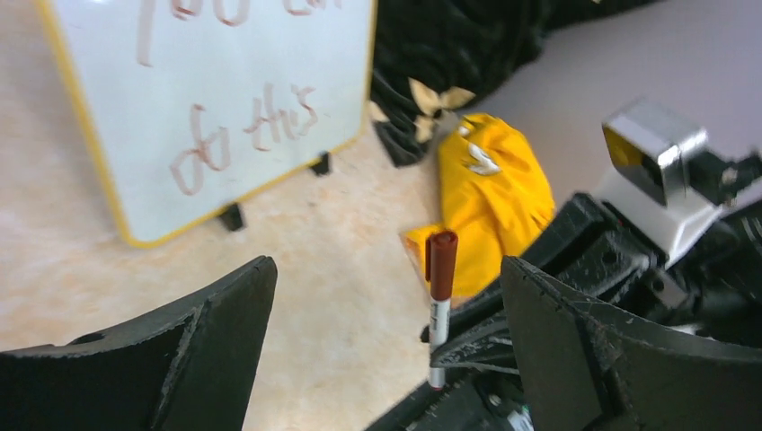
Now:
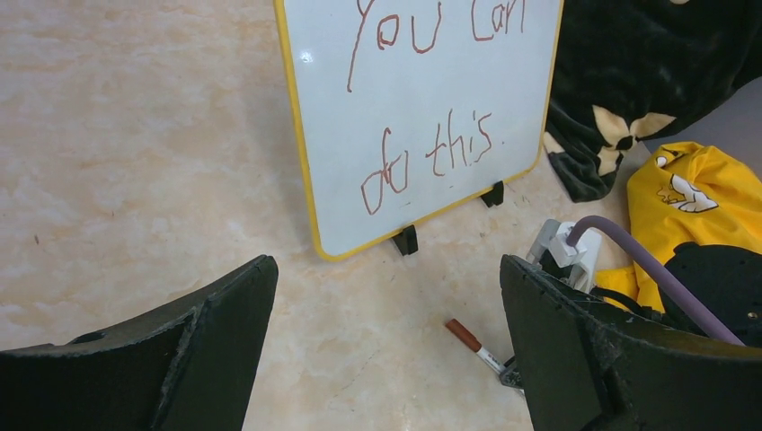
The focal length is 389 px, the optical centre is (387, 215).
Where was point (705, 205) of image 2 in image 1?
[492, 169]
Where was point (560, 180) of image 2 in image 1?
[384, 148]
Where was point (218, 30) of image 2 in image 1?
out of view
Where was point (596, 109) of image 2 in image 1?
[412, 81]
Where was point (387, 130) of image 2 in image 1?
[198, 107]
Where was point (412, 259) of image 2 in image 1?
[241, 235]
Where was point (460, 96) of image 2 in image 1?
[278, 71]
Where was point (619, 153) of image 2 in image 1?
[433, 122]
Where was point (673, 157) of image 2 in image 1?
[473, 127]
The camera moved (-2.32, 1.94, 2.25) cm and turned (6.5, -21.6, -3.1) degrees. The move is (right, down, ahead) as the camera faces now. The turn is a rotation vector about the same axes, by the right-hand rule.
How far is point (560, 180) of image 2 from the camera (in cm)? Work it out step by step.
Same point in image 1: (384, 148)
Lens distortion: small
Without the rotation = (384, 148) rotated by (-6.5, 21.6, 3.1) degrees = (539, 194)
Parallax in x = 539 − 560 = -21 px
Pixels from centre = 539 − 387 = 152 px
Depth = (focal length × move right − pixels from centre × move ahead) ÷ parallax = (389 × (-2.32) − 152 × 2.25) ÷ (-21) = (-902.48 − 342) ÷ (-21) = -1244.48 ÷ (-21) = 59.3 cm
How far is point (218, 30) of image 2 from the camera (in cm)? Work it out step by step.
Same point in image 1: out of view, so can't triangulate
Estimated depth ≈ 50.8 cm
